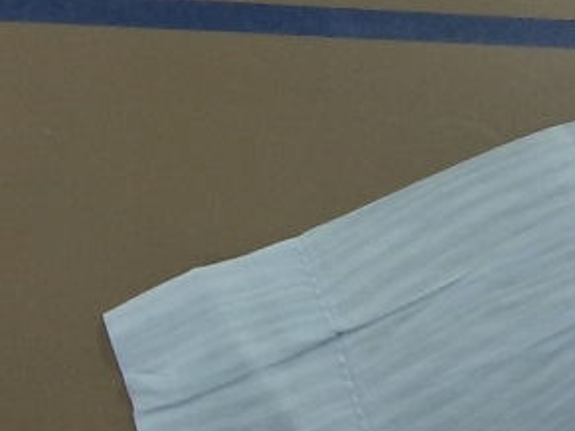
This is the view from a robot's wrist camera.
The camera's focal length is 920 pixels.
What's the distance from my viewpoint to the point at (502, 167)? Round it. Say it as you would aloud. Answer: twenty-four centimetres
Kindly provide the distance between the point at (180, 339) and the point at (62, 404). Round it. Say it as you would aloud. Answer: three centimetres
Depth reading at the point at (198, 321)? Round it. Say it as you would aloud. Answer: twenty-one centimetres
The point at (352, 226) to the point at (238, 372), how far? Round it. Say it as you would aloud. Answer: five centimetres
How far away from the viewer does the point at (180, 339) sit? Round it. Say it as you would aloud. Answer: twenty-one centimetres
the depth at the point at (309, 327)? Round it. Say it as you would aloud. Answer: twenty-two centimetres
I want to know how far the point at (352, 226) is from the camera. Round it. Say it as you would aloud. Answer: twenty-three centimetres
Estimate the distance between the camera and the point at (62, 404). Round it. Say it as you would aloud. Answer: twenty-one centimetres
